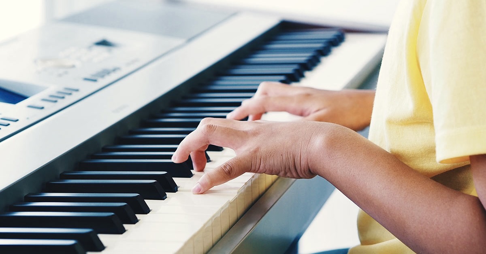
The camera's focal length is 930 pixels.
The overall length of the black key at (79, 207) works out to 8.5 centimetres.
